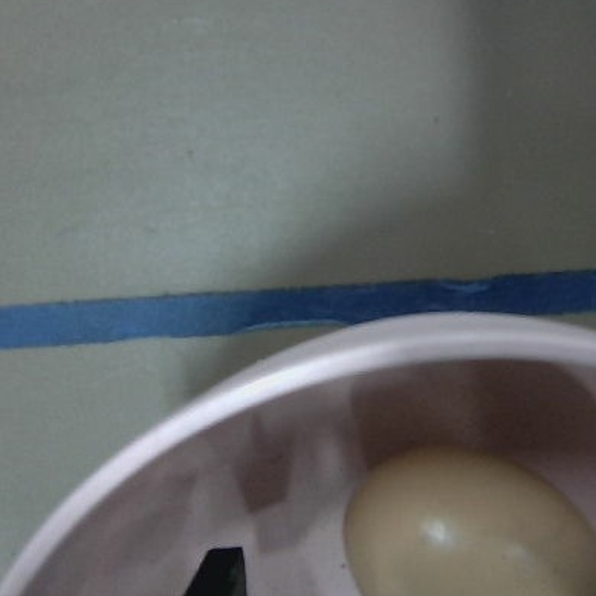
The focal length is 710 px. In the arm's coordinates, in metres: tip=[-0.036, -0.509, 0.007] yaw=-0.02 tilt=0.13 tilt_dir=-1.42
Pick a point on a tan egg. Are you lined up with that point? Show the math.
Tan egg: at (482, 561)
Going straight down, the gripper lands at: (450, 565)
Offset right in the picture ≈ 0.004 m
Offset up in the picture ≈ 0.015 m
Picture right, in the arm's axes = (cos(yaw), sin(yaw)) = (cos(-0.02), sin(-0.02)) = (1.000, -0.020)
Picture up, in the arm's axes = (-sin(yaw), cos(yaw)) = (0.020, 1.000)
Move = offset right × picture right + offset up × picture up = 0.004 × (1.000, -0.020) + 0.015 × (0.020, 1.000) = (0.004, 0.015) m
New position = tip + move = (-0.036, -0.509) + (0.004, 0.015) = (-0.032, -0.494) m
Distance to move = √(0.004² + 0.015²) = 0.016 m
Lined up (within 0.02 m)? 0.016 < 0.02, so yes
